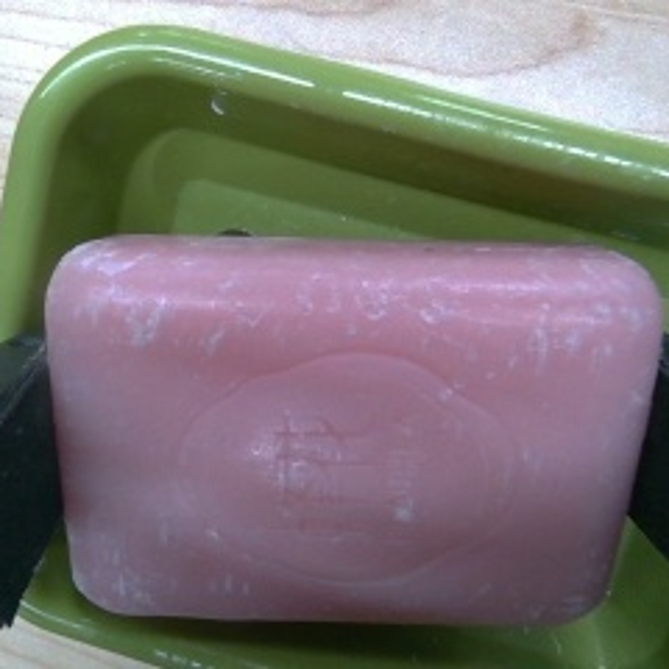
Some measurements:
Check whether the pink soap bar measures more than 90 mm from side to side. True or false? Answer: False
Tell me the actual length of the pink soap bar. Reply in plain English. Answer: 71 mm, roughly.
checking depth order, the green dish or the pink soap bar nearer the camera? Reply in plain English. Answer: That would be the pink soap bar.
